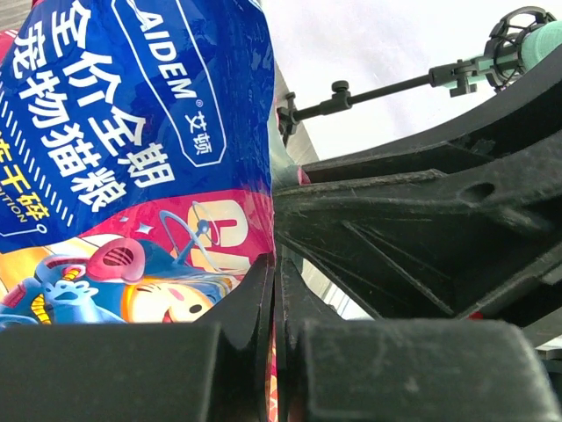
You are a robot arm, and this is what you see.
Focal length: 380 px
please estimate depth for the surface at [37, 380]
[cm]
3.0 cm
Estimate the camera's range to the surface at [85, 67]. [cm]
12.6 cm
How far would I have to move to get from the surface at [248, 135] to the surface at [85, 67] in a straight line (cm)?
6.0 cm
